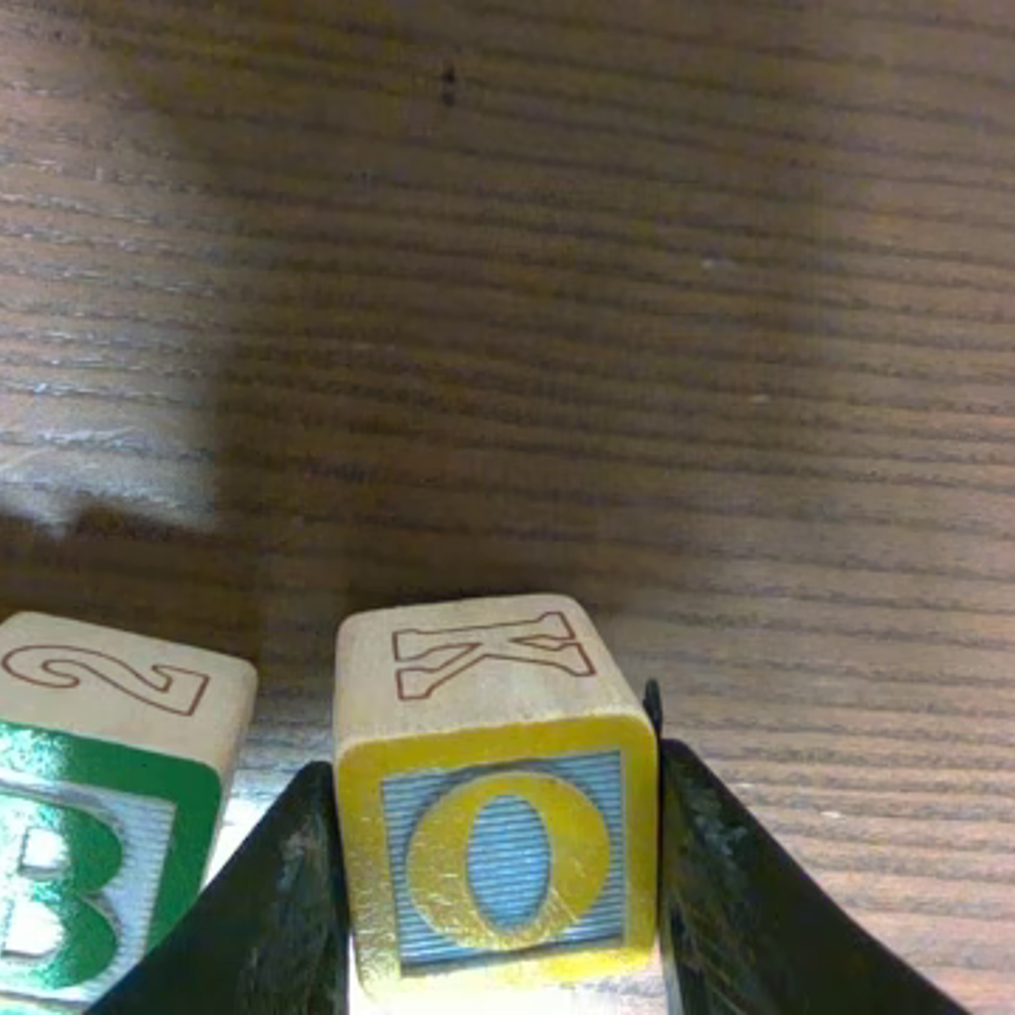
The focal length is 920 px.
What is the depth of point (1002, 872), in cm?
12.9
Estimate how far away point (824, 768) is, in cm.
12.4
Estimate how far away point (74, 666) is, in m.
0.095
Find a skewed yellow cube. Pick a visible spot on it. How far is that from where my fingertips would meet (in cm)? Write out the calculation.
Where the fingertips would meet: at (473, 839), depth ≈ 9.5 cm
Skewed yellow cube: at (494, 734), depth ≈ 8.6 cm
Ahead = object depth − fingertip depth = 8.6 − 9.5 = -0.9 cm
Right of the fingertips ≈ 0.2 cm
Down from the fingertips ≈ -1.3 cm
Distance = √(ahead² + right² + down²) = √((-0.9)² + 0.2² + (-1.3)²) = 1.6 cm
